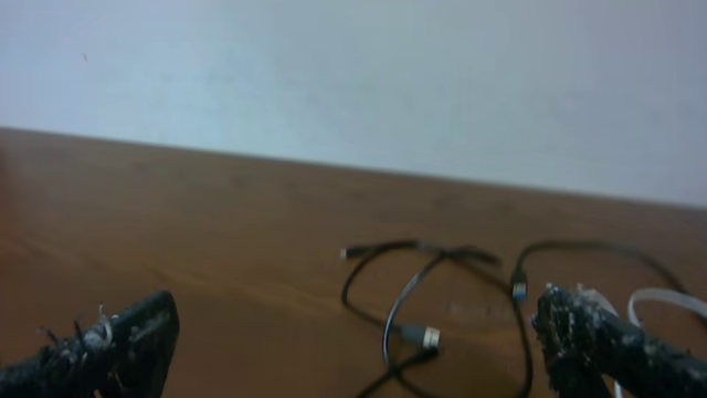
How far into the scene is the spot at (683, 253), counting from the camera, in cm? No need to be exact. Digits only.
43
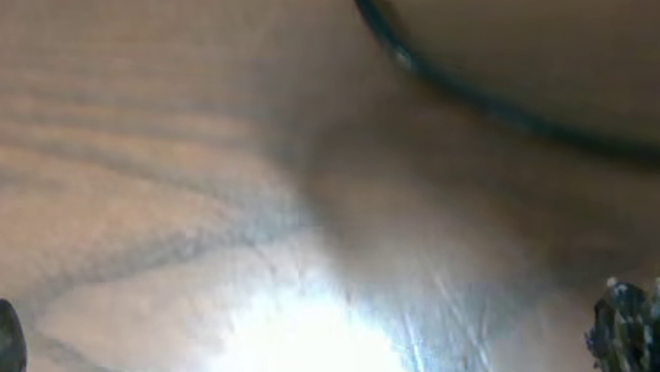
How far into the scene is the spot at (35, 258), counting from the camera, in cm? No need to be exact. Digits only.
18
